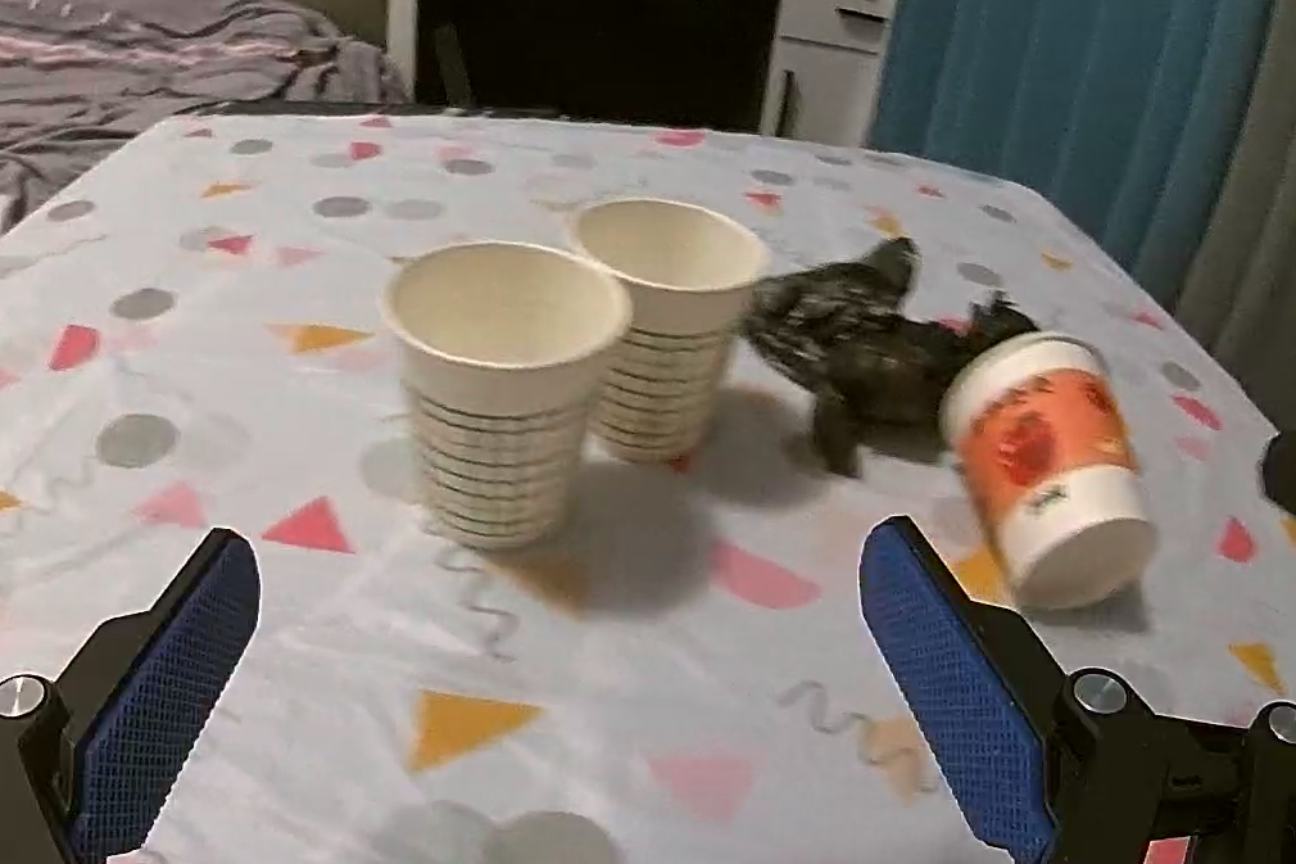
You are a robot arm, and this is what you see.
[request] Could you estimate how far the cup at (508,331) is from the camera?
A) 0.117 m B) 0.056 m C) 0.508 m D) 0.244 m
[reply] D
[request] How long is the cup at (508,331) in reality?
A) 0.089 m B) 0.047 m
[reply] A
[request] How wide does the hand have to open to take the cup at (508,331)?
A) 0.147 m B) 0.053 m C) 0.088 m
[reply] B
